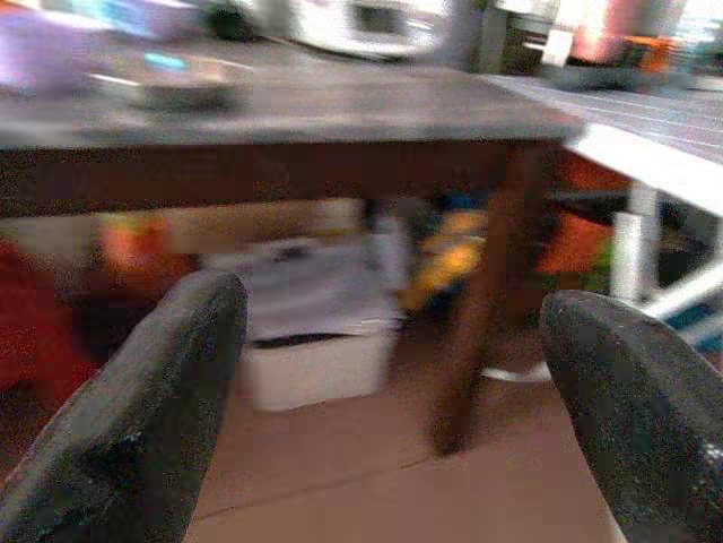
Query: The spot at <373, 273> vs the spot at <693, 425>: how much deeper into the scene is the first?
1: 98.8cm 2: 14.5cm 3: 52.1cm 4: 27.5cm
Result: 1
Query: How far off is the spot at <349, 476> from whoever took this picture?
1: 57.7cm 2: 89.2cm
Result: 2
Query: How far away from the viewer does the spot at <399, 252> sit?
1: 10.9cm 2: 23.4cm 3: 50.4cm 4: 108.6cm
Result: 4
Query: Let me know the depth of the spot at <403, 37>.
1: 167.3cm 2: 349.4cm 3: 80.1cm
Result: 3
